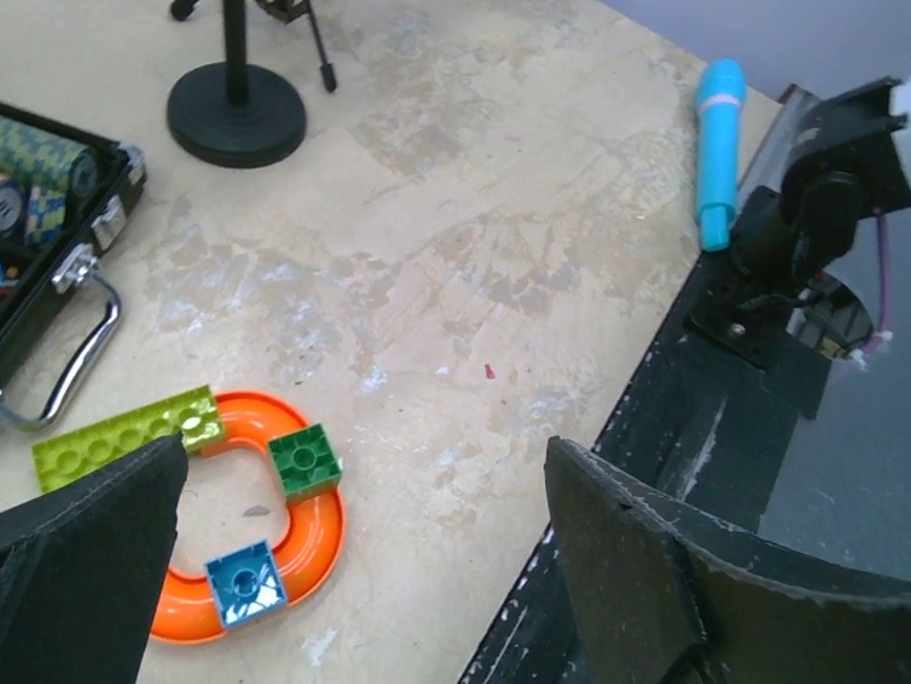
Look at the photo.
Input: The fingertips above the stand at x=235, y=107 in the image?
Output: No.
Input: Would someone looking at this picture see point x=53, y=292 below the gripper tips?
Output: No.
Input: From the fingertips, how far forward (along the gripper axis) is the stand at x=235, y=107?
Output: 38 cm.
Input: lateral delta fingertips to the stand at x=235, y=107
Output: Left 12 cm.
